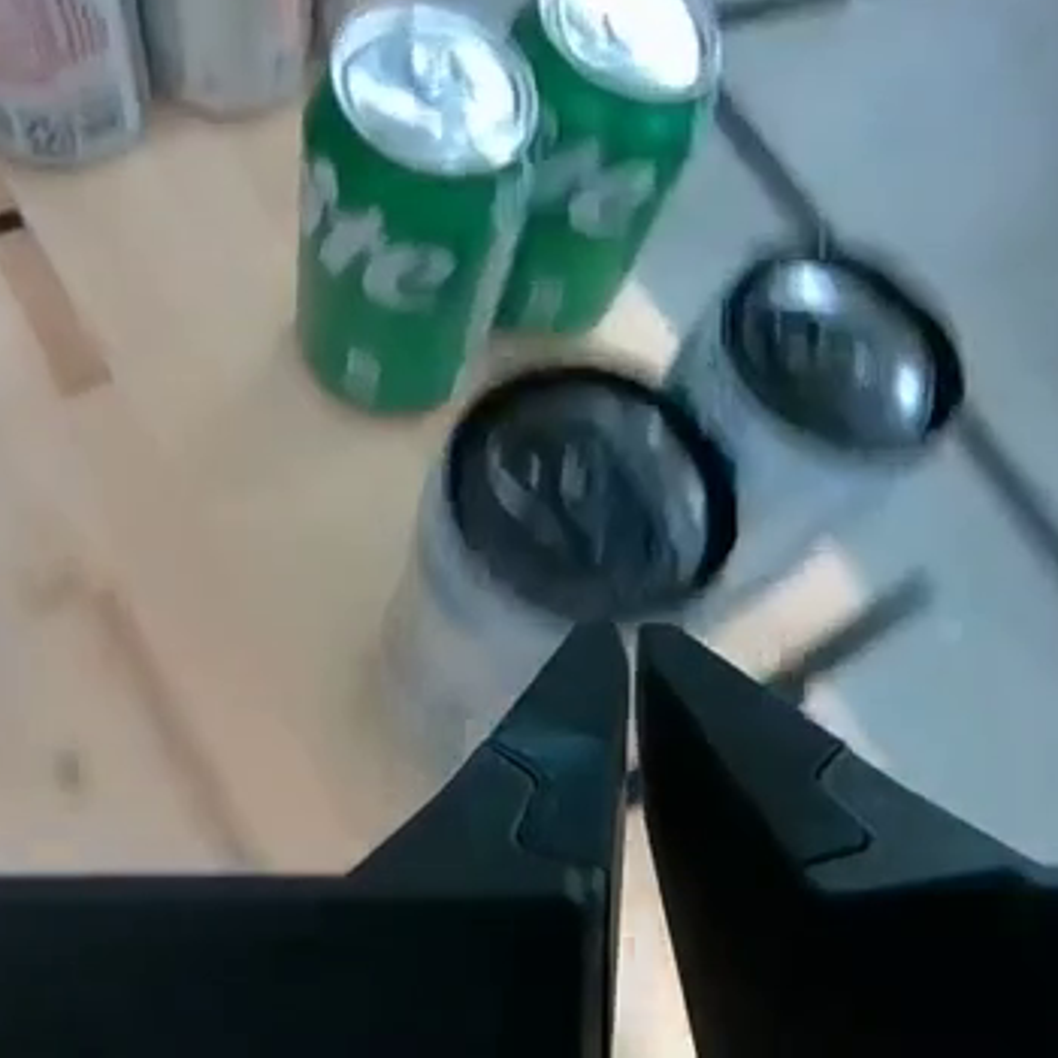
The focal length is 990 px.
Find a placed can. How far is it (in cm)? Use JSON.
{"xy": [578, 509], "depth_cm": 17.3}
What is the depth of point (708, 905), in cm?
7.6
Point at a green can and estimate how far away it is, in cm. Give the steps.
Pixel: (418, 119)
Edge pixels: (304, 195), (521, 218)
Size in pixels = √((521 − 304)² + (218 − 195)²) = 218 px
Actual size ≈ 5.8 cm
Depth = focal length × actual size ÷ size in pixels = 990 × 5.8 ÷ 218 = 26.3 cm
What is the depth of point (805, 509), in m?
0.203
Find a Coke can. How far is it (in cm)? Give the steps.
Pixel: (814, 379)
Edge pixels: (683, 340), (856, 513)
Size in pixels = √((856 − 683)² + (513 − 340)²) = 245 px
Actual size ≈ 5.1 cm
Depth = focal length × actual size ÷ size in pixels = 990 × 5.1 ÷ 245 = 20.6 cm
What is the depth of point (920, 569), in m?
1.557
